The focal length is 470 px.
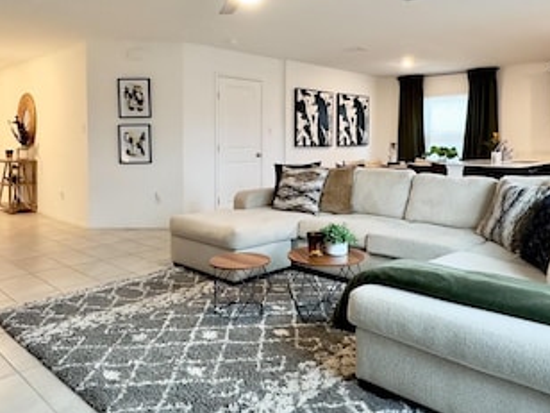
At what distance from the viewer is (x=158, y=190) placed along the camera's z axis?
6300 mm

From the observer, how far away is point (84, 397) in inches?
90.8

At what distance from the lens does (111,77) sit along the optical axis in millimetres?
6018

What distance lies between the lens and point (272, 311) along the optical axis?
324 centimetres

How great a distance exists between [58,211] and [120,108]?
2012 mm

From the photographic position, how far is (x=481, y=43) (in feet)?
19.0

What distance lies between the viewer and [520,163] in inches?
264

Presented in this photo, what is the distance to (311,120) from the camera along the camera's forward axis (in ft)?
26.5

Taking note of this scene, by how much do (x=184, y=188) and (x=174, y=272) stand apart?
228 cm

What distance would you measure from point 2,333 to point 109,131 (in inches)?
142

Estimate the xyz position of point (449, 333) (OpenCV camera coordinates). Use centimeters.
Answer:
(69, 48, 185)

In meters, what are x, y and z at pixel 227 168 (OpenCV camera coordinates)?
(-0.66, -0.59, 6.85)

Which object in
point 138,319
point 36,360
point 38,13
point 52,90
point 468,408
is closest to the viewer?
point 468,408

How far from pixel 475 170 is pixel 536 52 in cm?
190

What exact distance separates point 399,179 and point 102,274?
2771 mm

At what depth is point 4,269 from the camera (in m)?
4.45

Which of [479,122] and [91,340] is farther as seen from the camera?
[479,122]

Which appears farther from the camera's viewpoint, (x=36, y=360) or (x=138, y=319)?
(x=138, y=319)

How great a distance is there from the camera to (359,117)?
9180 millimetres

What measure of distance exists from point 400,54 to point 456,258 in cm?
477

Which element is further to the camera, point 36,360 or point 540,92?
point 540,92

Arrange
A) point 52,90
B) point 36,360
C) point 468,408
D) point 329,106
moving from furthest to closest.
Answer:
point 329,106, point 52,90, point 36,360, point 468,408

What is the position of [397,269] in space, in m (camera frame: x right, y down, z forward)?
(0.59, 0.28, 2.25)
